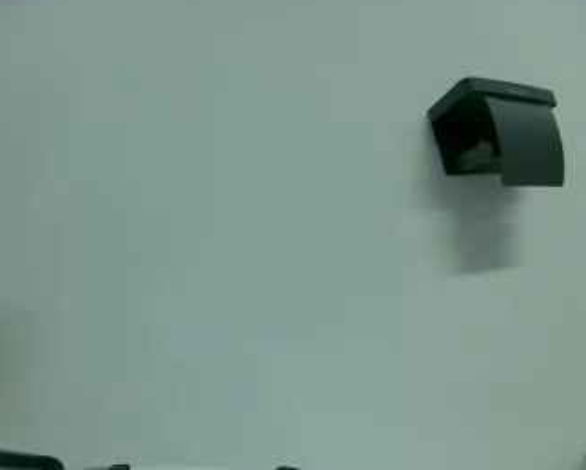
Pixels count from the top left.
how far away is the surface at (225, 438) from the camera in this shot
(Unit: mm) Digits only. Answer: 351
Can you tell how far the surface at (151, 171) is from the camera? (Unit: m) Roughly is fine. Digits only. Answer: 0.39
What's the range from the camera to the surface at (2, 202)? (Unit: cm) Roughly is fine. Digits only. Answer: 36
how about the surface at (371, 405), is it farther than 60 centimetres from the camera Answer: No
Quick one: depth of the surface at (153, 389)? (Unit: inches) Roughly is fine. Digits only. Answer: 14
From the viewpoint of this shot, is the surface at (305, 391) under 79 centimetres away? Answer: Yes
